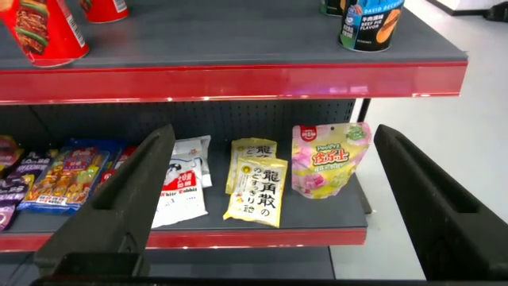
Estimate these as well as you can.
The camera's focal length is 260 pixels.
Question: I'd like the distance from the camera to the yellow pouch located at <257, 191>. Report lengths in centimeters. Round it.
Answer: 65

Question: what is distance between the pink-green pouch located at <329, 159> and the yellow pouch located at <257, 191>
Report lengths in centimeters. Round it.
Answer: 19

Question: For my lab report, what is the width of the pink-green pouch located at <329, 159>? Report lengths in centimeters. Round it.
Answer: 16

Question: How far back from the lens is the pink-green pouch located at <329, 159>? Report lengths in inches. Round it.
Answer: 23

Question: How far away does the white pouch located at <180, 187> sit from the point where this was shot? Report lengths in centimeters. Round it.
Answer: 65

